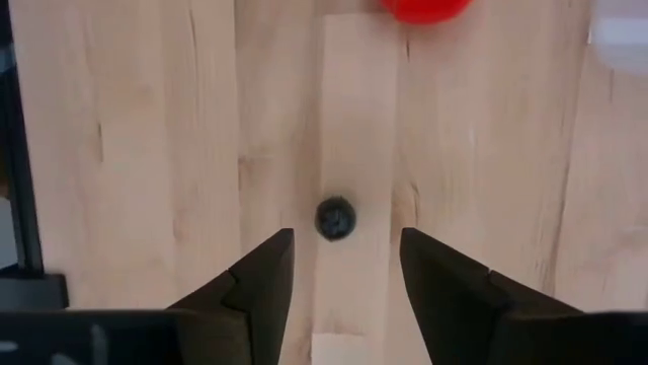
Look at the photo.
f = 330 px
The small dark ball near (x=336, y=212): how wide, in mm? The span of the small dark ball near (x=336, y=212) from edge to edge is 23 mm.
